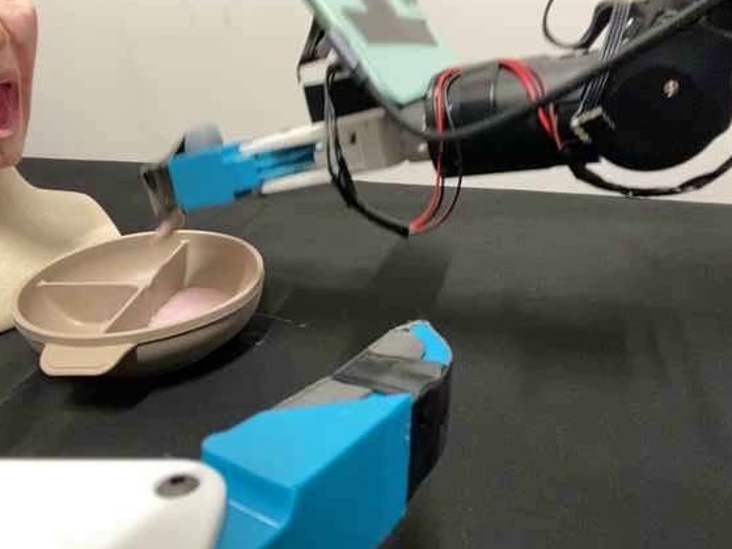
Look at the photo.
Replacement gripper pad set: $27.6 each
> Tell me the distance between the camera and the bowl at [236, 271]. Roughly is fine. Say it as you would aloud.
four hundred seventy-three millimetres
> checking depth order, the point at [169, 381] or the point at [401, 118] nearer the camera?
the point at [401, 118]
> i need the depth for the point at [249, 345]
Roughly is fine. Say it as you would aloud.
four hundred twenty-three millimetres
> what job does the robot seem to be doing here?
It looks like it's scooping or picking up food from a divided dish, probably to feed the mannequin.
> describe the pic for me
A black robot arm with a blue-and-white gripper reaches over a beige divided bowl next to an open-mouthed mannequin, with another blue gripper finger in the foreground.
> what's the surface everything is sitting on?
a table with a black covering
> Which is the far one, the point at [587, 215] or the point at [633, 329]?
the point at [587, 215]
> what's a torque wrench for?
It tightens a bolt or nut to a specific torque.
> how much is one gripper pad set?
One set costs $27.6.
